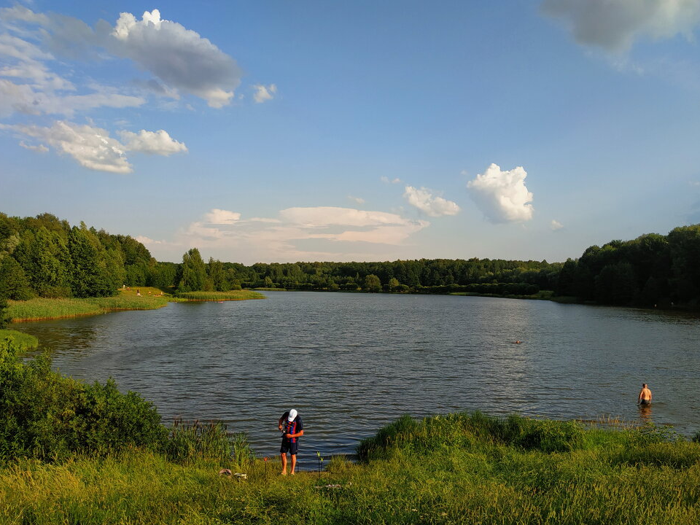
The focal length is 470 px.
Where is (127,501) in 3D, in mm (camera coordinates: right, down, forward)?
(-3983, 4276, 8363)

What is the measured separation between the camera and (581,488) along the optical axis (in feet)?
27.3

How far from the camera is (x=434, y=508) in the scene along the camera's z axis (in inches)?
292

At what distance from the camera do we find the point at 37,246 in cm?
7901

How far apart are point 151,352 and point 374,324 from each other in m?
34.4

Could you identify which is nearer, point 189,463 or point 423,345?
point 189,463

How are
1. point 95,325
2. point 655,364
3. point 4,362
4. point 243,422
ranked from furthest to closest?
1. point 95,325
2. point 655,364
3. point 243,422
4. point 4,362

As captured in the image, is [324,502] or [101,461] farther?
[101,461]

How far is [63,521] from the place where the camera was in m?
7.30

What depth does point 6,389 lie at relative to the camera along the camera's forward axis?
1254 centimetres

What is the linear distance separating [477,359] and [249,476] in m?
29.8

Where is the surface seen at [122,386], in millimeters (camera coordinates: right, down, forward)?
(-12772, 6950, 26306)

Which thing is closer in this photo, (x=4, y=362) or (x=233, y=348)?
(x=4, y=362)

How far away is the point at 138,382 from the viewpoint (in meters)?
27.7

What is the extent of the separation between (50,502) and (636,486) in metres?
10.3

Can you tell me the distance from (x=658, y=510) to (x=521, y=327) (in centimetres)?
6104

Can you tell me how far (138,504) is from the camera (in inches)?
323

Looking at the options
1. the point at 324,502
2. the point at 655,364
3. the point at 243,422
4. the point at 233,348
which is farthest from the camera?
the point at 233,348

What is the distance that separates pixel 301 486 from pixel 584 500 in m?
5.38

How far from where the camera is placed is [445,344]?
46.2 m

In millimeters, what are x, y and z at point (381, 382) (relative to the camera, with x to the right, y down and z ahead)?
(1942, 7383, 28915)

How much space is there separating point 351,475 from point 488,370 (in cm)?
2408

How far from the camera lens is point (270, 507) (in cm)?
820
